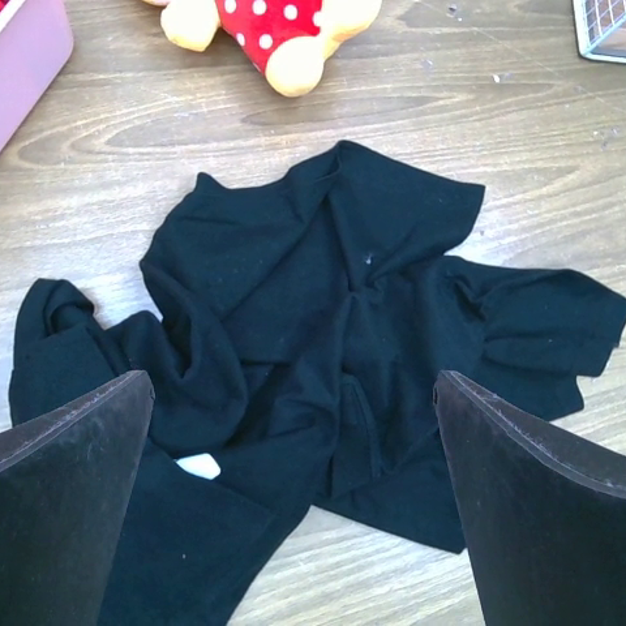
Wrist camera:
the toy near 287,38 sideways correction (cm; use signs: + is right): -1.0
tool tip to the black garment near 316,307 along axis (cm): 14.7
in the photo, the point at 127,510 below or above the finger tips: below
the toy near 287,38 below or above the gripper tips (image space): above
